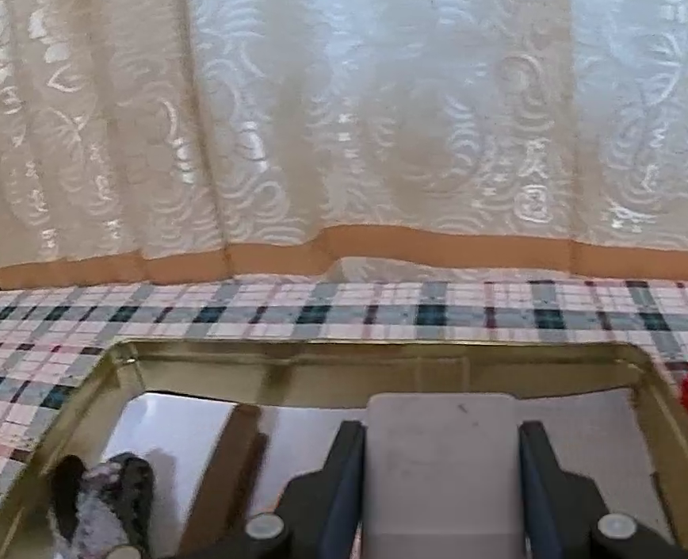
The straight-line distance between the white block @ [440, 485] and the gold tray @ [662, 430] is 6in.
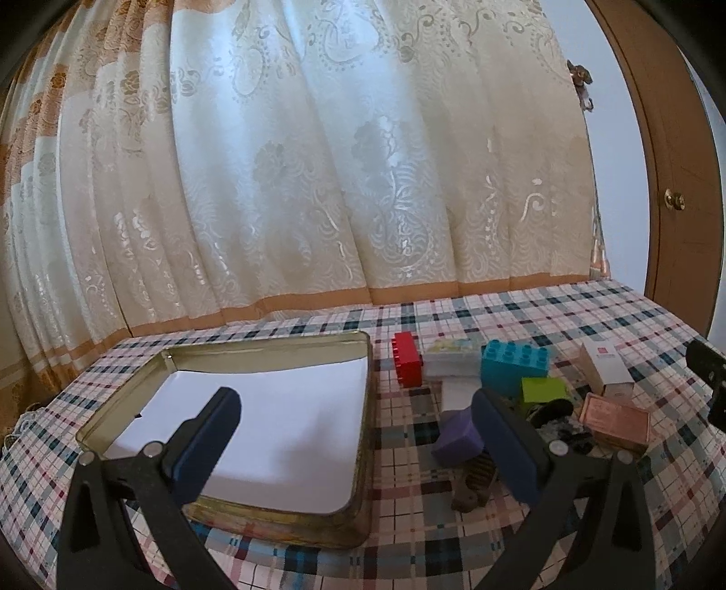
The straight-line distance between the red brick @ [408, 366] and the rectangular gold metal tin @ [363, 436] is 5in.
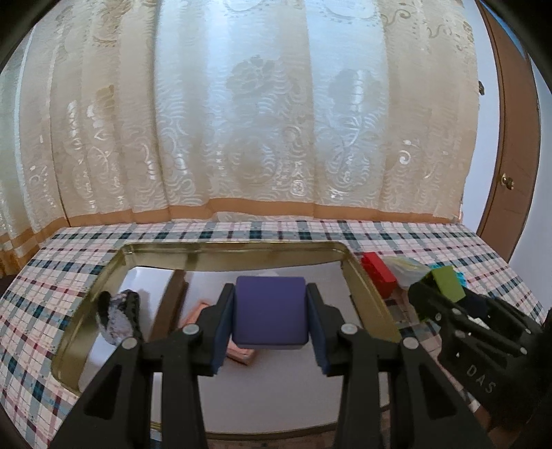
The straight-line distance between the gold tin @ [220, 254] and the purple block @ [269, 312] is 6in.
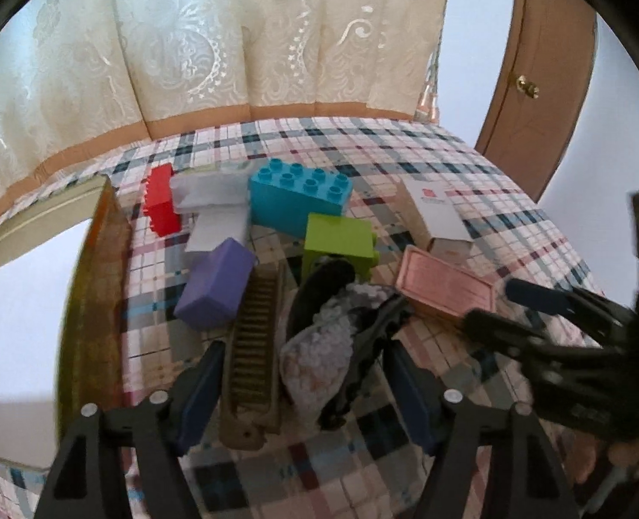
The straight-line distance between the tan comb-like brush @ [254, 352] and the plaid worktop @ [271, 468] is 2in.
